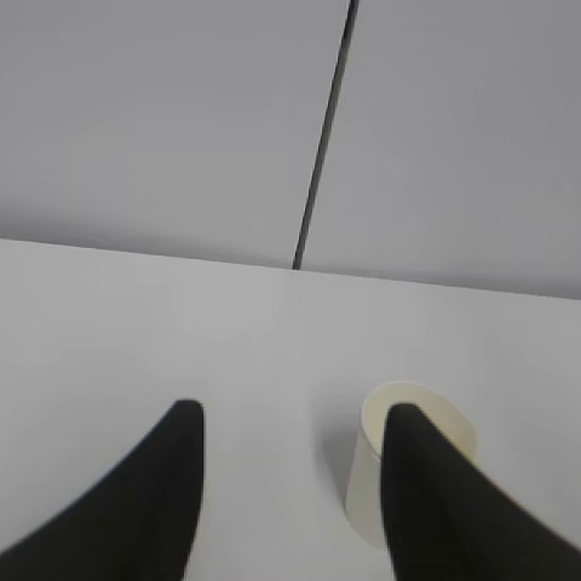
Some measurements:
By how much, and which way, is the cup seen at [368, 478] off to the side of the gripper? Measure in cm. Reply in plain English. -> Lining my fingers up with the cup seen at [368, 478] takes a sideways move of 4.2 cm to the right.
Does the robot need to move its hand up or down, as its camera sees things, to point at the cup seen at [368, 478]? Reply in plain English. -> Pointing the TCP at the cup seen at [368, 478] means moving it in the image down.
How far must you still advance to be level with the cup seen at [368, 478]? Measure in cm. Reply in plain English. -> Counting only the direction the gripper points, the cup seen at [368, 478] is ahead of the jaw tips by 17.7 cm.
